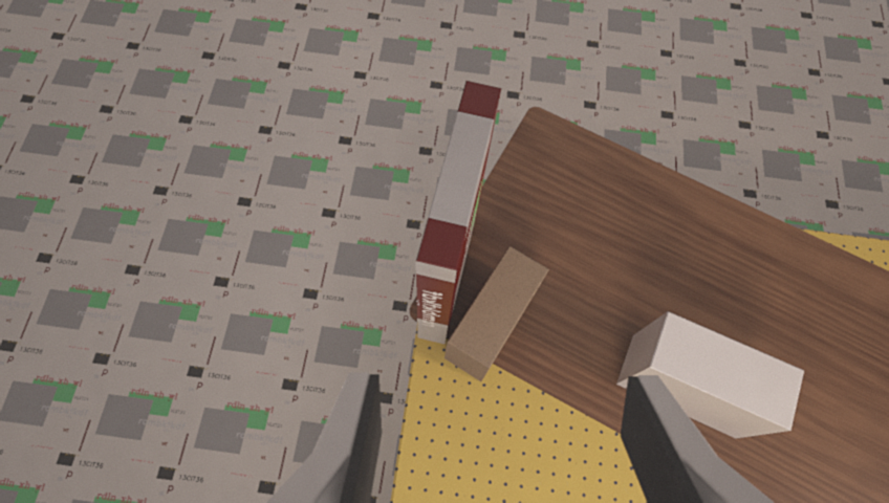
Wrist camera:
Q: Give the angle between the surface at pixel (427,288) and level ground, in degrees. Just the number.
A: 90
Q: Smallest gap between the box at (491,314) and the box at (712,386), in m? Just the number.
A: 0.09
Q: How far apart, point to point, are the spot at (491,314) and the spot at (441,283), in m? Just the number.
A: 0.10
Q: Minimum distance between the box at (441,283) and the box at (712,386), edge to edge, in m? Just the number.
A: 0.15
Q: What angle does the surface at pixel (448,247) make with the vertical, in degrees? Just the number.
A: 90
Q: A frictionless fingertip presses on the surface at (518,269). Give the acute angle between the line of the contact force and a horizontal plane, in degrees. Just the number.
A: 90
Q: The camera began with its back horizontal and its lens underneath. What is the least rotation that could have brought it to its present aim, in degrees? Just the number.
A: 22
